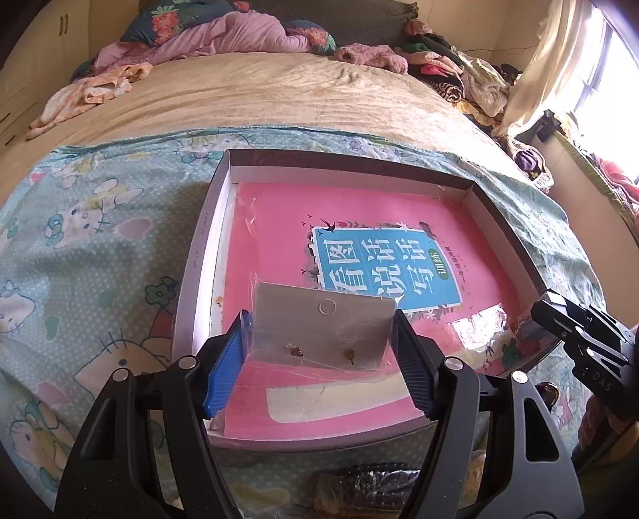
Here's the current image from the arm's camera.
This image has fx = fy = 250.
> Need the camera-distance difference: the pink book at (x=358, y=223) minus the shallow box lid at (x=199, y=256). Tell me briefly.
Around 82 millimeters deeper.
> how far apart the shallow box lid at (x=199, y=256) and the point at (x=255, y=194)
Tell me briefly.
Looks like 101 millimeters.
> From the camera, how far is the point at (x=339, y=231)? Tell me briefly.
It's 210 millimeters away.
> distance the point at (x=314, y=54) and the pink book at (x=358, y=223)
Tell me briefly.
About 1335 millimeters apart.
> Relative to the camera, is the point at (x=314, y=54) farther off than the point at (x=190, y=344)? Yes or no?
Yes
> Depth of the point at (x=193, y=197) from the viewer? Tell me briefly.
202 millimeters, roughly.
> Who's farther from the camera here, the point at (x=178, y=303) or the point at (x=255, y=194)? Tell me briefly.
The point at (x=255, y=194).
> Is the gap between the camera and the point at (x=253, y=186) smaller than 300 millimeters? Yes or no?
Yes
